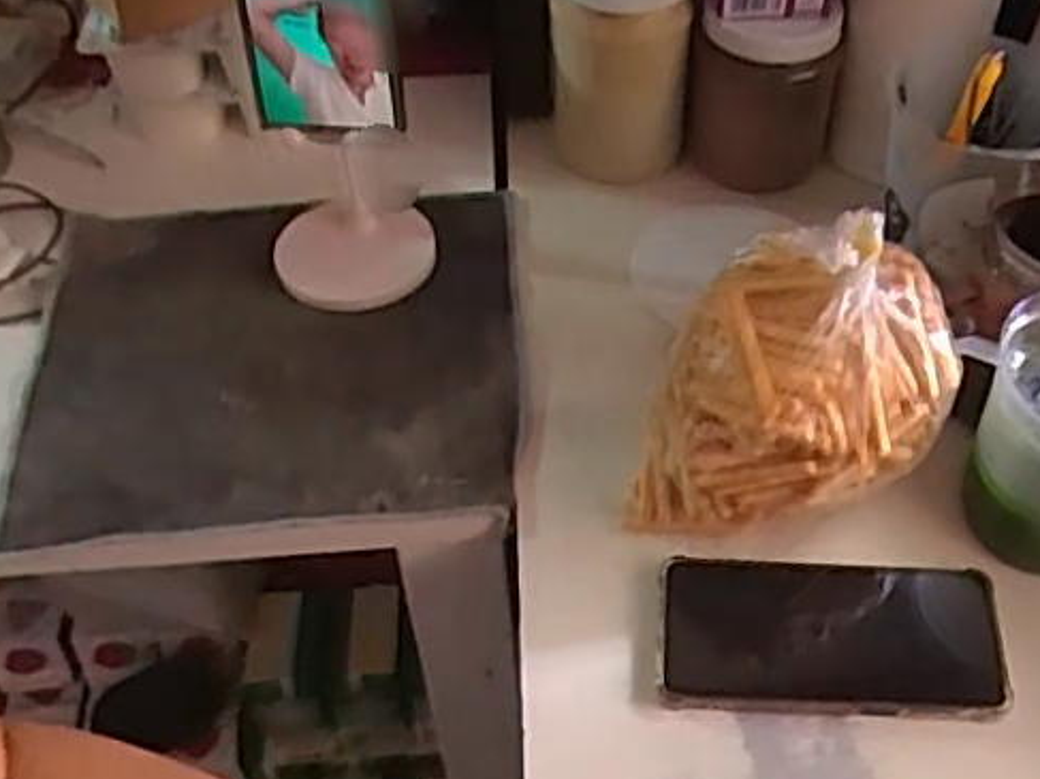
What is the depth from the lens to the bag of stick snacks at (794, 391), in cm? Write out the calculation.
Opposite edges: (662, 378), (961, 378)
True span parallel to the image plane ≈ 14.7 cm
Span in pixels = 961 - 662 = 299 px
Focal length ≈ 1220 px
Depth = focal length × true span / span in pixels = 1220 × 14.7 / 299 = 60.0 cm
